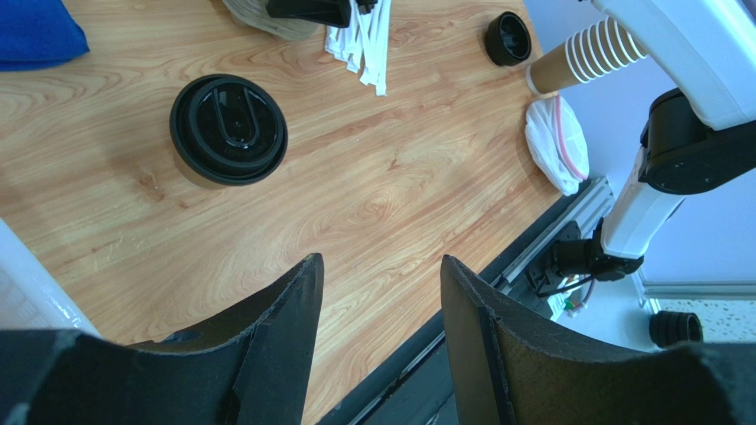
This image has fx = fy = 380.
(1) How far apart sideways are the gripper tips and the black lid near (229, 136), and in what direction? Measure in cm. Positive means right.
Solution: -11.7
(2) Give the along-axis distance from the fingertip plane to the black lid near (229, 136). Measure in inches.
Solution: 5.9
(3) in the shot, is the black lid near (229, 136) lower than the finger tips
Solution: no
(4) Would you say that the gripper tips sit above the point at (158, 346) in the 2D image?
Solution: yes
